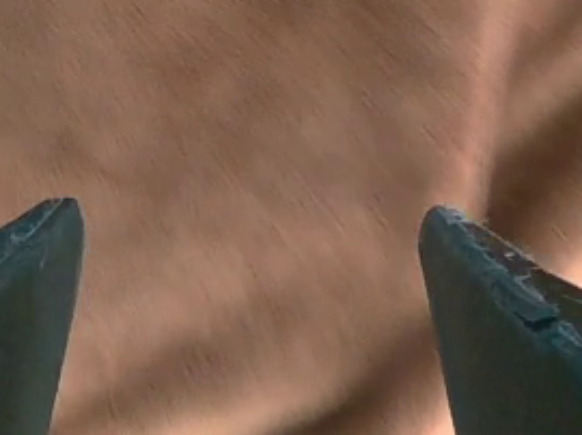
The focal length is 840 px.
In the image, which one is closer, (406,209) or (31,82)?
(31,82)

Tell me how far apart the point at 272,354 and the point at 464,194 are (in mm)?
54

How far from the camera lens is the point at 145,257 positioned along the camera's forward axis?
174 mm

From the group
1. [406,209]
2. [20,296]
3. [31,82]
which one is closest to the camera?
[20,296]

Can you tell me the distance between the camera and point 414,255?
0.608ft

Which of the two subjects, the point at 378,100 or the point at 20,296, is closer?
the point at 20,296

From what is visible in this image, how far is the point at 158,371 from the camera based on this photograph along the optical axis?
0.184 m

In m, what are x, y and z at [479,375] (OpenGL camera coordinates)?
(0.027, -0.022, -0.123)

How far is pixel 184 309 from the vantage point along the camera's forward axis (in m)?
0.179

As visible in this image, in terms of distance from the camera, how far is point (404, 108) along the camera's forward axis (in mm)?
173

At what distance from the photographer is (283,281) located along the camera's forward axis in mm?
182

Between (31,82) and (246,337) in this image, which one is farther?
(246,337)

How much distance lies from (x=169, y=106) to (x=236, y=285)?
0.041 meters

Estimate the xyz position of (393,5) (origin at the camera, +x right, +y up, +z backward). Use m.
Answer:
(0.020, 0.042, -0.164)

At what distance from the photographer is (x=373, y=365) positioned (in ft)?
0.632

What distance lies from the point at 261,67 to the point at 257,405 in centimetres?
7.6

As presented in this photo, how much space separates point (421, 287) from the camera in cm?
18.8

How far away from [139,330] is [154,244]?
20 mm

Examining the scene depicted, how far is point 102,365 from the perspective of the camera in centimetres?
18.0

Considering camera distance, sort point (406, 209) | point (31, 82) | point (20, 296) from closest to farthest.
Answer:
point (20, 296) < point (31, 82) < point (406, 209)

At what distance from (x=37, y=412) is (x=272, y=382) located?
7.2 cm

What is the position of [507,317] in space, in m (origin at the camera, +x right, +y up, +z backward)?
(0.027, -0.012, -0.109)

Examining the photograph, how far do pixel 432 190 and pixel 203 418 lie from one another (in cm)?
7.1
